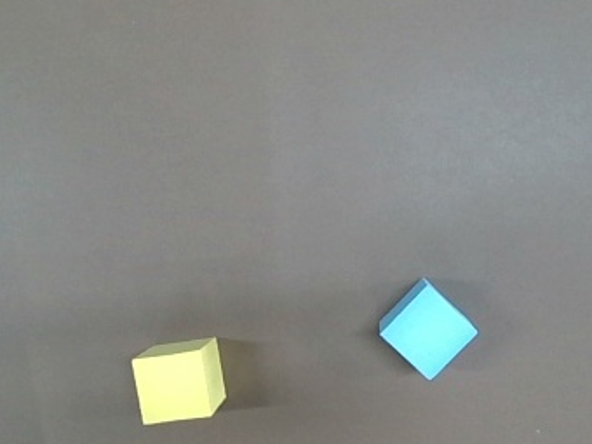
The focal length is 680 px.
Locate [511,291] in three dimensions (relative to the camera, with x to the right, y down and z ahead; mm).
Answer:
(200, 64, 607)

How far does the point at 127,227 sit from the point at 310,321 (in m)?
0.193

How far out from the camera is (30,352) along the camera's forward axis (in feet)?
2.201

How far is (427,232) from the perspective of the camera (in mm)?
616

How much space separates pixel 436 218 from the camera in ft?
2.016

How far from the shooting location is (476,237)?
610mm

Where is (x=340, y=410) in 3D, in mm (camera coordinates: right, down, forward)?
(43, 180, 632)

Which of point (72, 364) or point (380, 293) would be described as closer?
point (380, 293)

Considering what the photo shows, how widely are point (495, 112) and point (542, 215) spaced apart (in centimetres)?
10.3

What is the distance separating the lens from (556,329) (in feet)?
1.976

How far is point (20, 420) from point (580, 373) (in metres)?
0.546

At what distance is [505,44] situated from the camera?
0.601 metres

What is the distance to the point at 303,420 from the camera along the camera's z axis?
0.637 meters

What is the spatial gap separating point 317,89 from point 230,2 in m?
0.110

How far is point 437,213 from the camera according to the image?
2.015ft

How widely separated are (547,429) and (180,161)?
42.8 cm

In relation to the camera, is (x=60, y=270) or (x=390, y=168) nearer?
(x=390, y=168)

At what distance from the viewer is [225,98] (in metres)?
0.637

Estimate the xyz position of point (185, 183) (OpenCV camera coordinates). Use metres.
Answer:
(-0.101, -0.034, 0.645)

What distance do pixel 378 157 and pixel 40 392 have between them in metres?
0.399
